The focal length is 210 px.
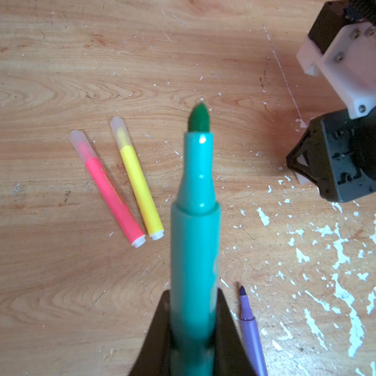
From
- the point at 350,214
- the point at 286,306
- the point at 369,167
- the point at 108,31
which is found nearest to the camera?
the point at 369,167

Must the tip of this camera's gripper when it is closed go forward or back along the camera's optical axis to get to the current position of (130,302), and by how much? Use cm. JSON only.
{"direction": "forward", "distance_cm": 10.6}

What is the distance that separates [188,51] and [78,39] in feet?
0.487

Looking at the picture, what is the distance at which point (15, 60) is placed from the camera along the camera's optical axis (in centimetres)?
25.5

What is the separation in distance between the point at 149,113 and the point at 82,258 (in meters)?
0.168

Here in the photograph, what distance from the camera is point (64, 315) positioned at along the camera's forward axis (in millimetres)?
192

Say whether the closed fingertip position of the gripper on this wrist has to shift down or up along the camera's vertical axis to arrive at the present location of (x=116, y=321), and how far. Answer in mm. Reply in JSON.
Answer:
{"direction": "down", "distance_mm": 65}

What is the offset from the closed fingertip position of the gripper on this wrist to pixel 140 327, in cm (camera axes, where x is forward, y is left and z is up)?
(10.2, 4.3, -7.1)

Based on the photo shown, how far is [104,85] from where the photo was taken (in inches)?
10.34

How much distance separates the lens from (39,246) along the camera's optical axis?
0.204 meters

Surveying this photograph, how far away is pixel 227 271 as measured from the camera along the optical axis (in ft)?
0.724

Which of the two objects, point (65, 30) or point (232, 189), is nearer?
point (232, 189)

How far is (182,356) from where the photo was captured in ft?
0.205

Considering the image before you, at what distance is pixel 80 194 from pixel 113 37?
210 millimetres

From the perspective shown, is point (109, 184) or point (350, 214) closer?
point (109, 184)

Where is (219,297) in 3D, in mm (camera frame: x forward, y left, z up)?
(75, -11, -35)

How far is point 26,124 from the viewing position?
0.771ft

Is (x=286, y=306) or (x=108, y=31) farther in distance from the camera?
(x=108, y=31)

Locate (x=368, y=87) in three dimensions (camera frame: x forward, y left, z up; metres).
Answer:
(0.162, -0.141, 0.074)

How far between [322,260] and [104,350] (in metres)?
0.235

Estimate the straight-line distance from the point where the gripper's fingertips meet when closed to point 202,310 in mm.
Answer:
37

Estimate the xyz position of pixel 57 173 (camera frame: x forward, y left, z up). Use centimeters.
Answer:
(22.5, 13.9, 1.4)

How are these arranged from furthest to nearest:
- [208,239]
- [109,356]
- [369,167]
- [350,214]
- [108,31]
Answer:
1. [108,31]
2. [350,214]
3. [109,356]
4. [369,167]
5. [208,239]

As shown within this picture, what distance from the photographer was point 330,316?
22.2cm

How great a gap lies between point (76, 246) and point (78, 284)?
33mm

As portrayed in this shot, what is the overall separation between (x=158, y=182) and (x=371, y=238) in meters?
0.259

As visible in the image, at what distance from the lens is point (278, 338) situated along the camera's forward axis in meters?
0.210
